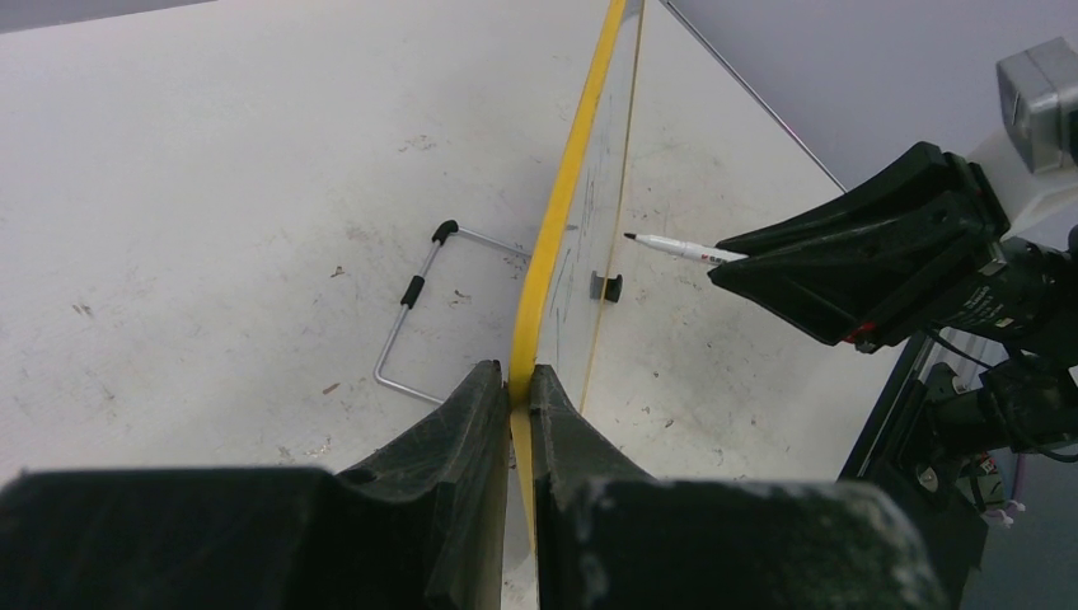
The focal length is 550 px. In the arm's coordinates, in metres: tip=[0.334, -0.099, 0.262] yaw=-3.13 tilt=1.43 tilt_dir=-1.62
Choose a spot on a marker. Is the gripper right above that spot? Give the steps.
Marker: pixel (690, 250)
Spot straight below the gripper: (517, 374)
Error right in the image ≈ 0.134 m
Error up in the image ≈ 0.132 m
Image right, in the arm's axes = (cos(yaw), sin(yaw)) = (cos(-3.13), sin(-3.13)) = (-1.000, -0.012)
Image up, in the arm's axes = (-sin(yaw), cos(yaw)) = (0.012, -1.000)
Move = error right × image right + error up × image up = 0.134 × (-1.000, -0.012) + 0.132 × (0.012, -1.000) = (-0.132, -0.134) m
Target = tip + move = (0.334, -0.099) + (-0.132, -0.134) = (0.202, -0.233) m
Length of the move = √((-0.132)² + (-0.134)²) = 0.188 m
Lined up (within 0.02 m)? 0.188 ≥ 0.02, so no
